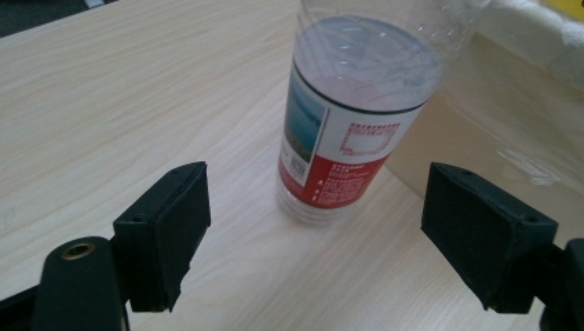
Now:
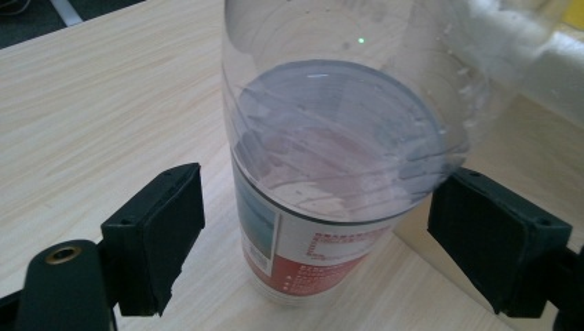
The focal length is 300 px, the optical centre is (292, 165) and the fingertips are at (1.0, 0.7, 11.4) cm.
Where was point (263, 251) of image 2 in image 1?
[305, 156]
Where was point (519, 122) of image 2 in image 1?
[491, 61]
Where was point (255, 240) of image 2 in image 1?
[299, 147]
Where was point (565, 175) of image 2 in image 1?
[522, 101]
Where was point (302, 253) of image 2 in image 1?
[336, 148]
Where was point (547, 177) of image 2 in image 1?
[511, 104]
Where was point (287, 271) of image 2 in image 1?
[320, 173]
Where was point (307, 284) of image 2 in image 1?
[333, 190]
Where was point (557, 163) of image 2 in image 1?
[517, 92]
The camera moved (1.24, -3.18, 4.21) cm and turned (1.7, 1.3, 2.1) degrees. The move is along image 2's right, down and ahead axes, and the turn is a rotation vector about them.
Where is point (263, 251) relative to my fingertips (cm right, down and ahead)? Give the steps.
Match in image 1: (305, 156)
Lens distortion: small
Corrected for the turn = (305, 156) rotated by (-1.7, -1.3, -2.1) degrees = (298, 165)
Disparity in y = 165 - 251 = -86 px
Pixels from centre = 165 - 165 = 0 px
Depth = (focal length * move down - pixels from centre * move ahead) / disparity = (300 * (-3.18) - 0 * 4.21) / (-86) = (-954 - 0) / (-86) = -954 / (-86) = 11.1 cm
Right of the camera = (x - centre x) * depth / focal length = (263 - 292) * 11.1 / 300 = -1.1 cm
Down from the camera = (y - centre y) * depth / focal length = (251 - 165) * 11.1 / 300 = 3.2 cm
Offset = (right, down, depth) - fingertips = (-1.1, 3.2, 11.1) - (1.0, 0.7, 11.4) = (-2.1, 2.5, -0.3) cm
Is that point where the fingertips would close? no
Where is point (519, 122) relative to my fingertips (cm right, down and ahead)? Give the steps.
Match in image 1: (491, 61)
Lens distortion: small
Corrected for the turn = (491, 61) rotated by (-1.7, -1.3, -2.1) degrees = (476, 65)
Disparity in y = 65 - 122 = -57 px
Pixels from centre = 65 - 165 = -100 px
Depth = (focal length * move down - pixels from centre * move ahead) / disparity = (300 * (-3.18) - (-100) * 4.21) / (-57) = (-954 - (-421)) / (-57) = -533 / (-57) = 9.4 cm
Right of the camera = (x - centre x) * depth / focal length = (519 - 292) * 9.4 / 300 = 7.1 cm
Down from the camera = (y - centre y) * depth / focal length = (122 - 165) * 9.4 / 300 = -1.3 cm
Offset = (right, down, depth) - fingertips = (7.1, -1.3, 9.4) - (1.0, 0.7, 11.4) = (6.1, -2.0, -2.0) cm
Is that point where the fingertips would close? no
